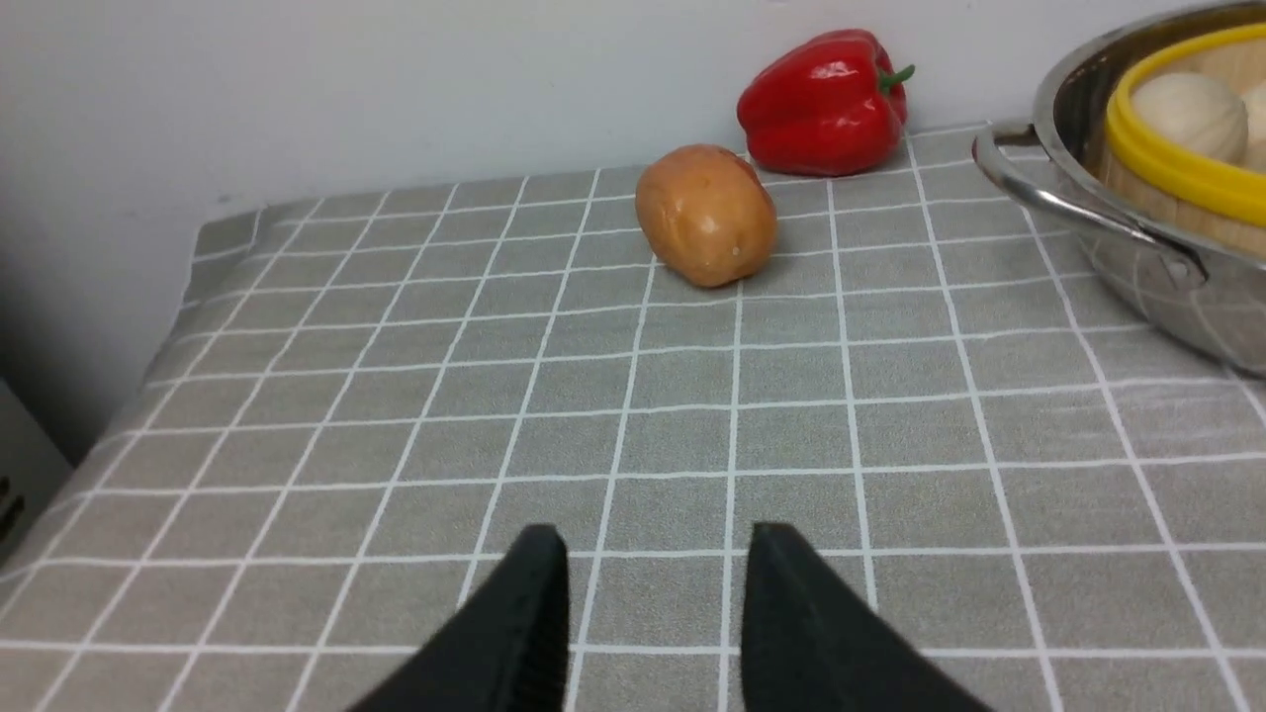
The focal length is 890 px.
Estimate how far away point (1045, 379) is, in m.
0.348
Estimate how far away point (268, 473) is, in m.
0.383
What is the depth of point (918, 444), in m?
0.332
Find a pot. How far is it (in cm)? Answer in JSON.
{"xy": [1189, 280], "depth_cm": 30.8}
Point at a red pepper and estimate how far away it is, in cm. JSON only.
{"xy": [824, 100], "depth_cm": 46.9}
